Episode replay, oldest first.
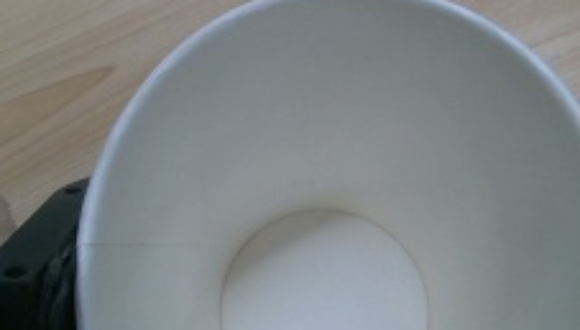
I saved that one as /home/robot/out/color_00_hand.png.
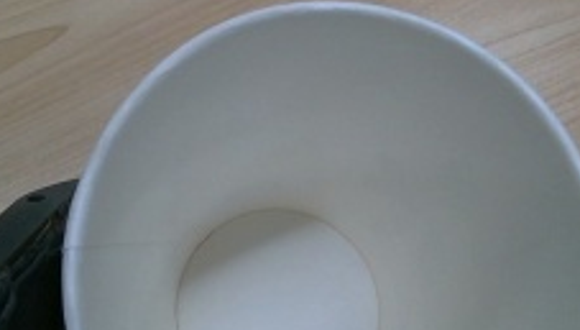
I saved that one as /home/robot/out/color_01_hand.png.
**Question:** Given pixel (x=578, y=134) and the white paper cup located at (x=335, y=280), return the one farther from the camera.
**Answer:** pixel (x=578, y=134)

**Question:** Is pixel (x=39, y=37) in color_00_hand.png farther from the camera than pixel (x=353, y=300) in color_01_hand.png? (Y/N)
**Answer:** Y

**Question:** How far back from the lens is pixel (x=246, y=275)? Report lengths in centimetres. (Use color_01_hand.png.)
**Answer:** 14.3 cm

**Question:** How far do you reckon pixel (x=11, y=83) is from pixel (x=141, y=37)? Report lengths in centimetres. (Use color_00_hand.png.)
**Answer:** 4.5 cm

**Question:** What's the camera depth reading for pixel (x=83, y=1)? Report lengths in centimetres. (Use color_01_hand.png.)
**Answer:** 17.1 cm

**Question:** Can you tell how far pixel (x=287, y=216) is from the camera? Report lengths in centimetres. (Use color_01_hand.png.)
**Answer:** 14.6 cm

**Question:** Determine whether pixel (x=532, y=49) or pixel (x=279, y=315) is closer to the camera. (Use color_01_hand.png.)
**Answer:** pixel (x=279, y=315)

